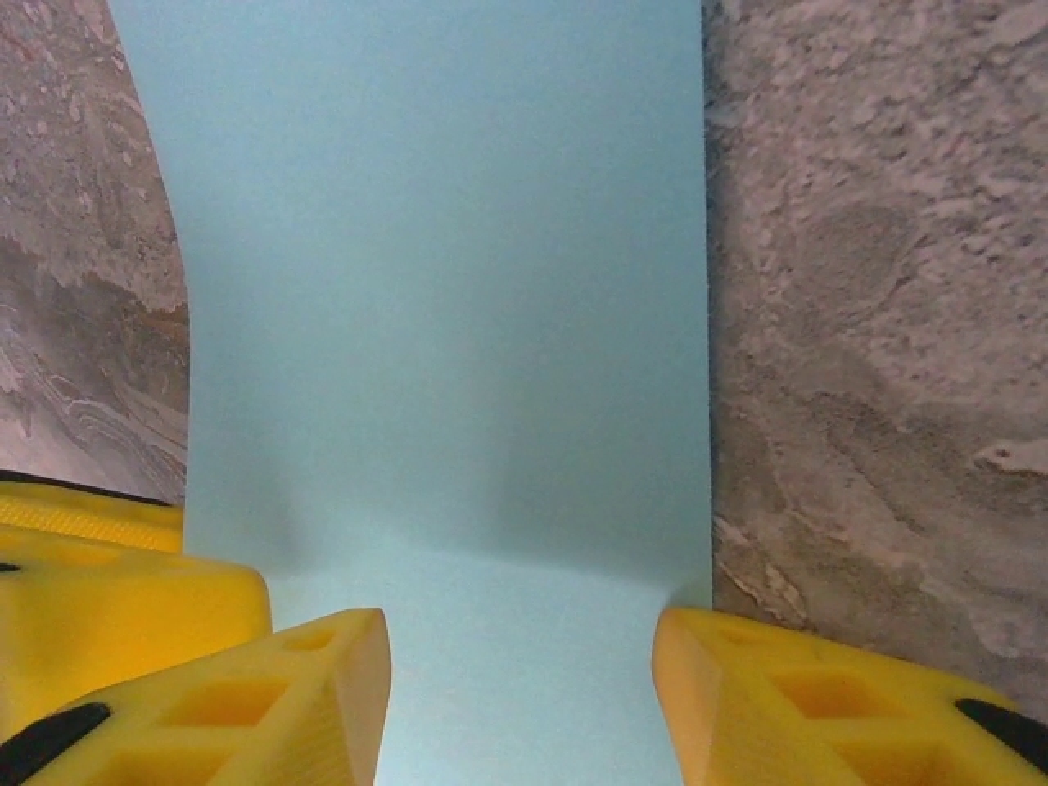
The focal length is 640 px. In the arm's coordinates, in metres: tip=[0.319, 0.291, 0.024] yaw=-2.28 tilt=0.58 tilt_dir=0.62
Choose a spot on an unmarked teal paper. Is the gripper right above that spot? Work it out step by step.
Unmarked teal paper: at (438, 205)
Going straight down, the gripper lands at: (564, 602)
Offset right in the picture ≈ -0.019 m
Offset up in the picture ≈ 0.060 m
Picture right, in the arm's axes = (cos(yaw), sin(yaw)) = (cos(-2.28), sin(-2.28)) = (-0.651, -0.759)
Picture up, in the arm's axes = (-sin(yaw), cos(yaw)) = (0.759, -0.651)
Move = offset right × picture right + offset up × picture up = -0.019 × (-0.651, -0.759) + 0.060 × (0.759, -0.651) = (0.058, -0.025) m
Target = tip + move = (0.319, 0.291) + (0.058, -0.025) = (0.377, 0.266) m
Distance to move = √(0.058² + (-0.025)²) = 0.063 m
Lined up (within 0.02 m)? 0.063 ≥ 0.02, so no
